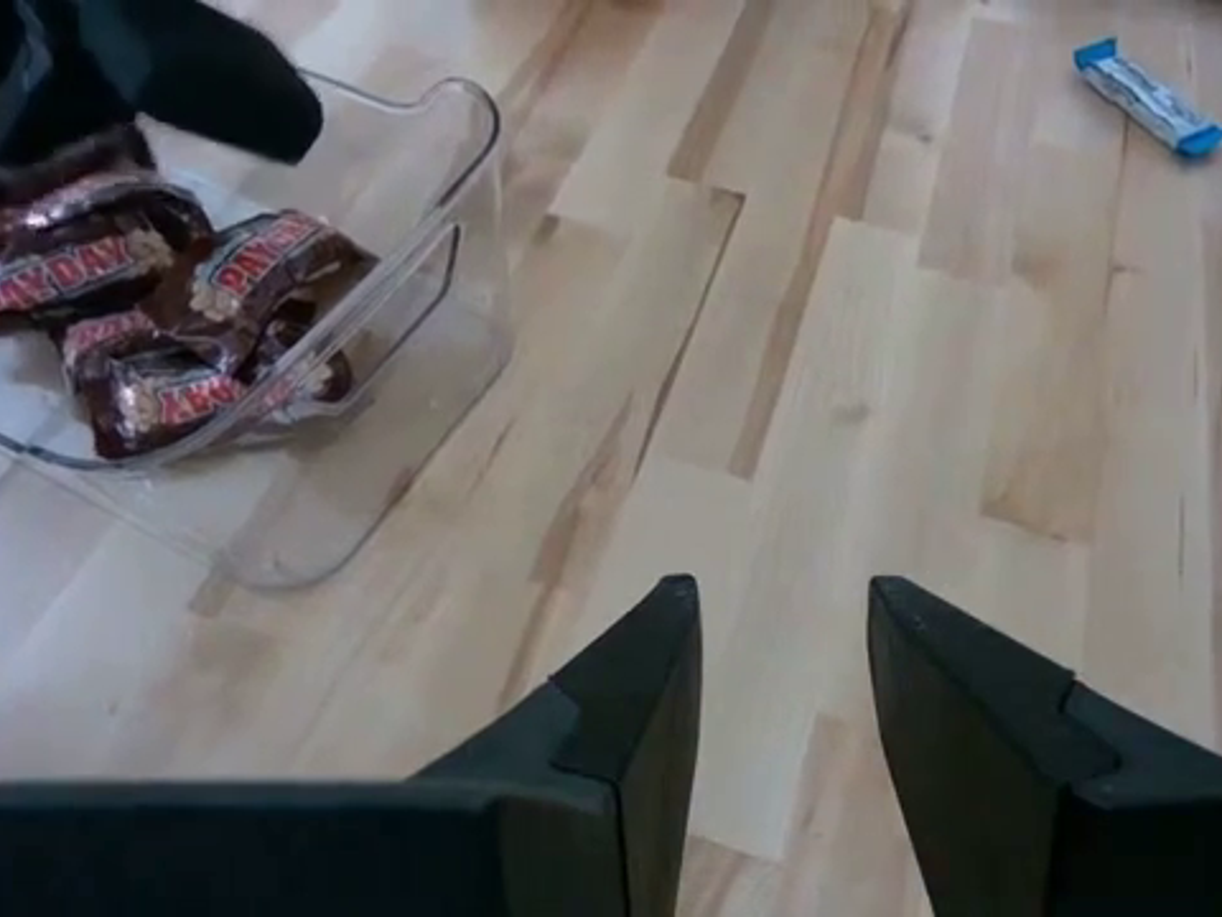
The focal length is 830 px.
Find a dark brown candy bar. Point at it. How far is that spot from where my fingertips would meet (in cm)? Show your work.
Where the fingertips would meet: at (789, 610), depth ≈ 11.0 cm
Dark brown candy bar: at (283, 255), depth ≈ 32.1 cm
Ahead = object depth − fingertip depth = 32.1 − 11.0 = 21.1 cm
Right of the fingertips ≈ -17.8 cm
Down from the fingertips ≈ -10.1 cm
Straight-line distance = √(ahead² + right² + down²) = √(21.1² + (-17.8)² + (-10.1)²) = 29.4 cm
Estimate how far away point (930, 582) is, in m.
0.304
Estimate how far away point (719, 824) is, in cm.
25.8
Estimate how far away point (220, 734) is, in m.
0.265
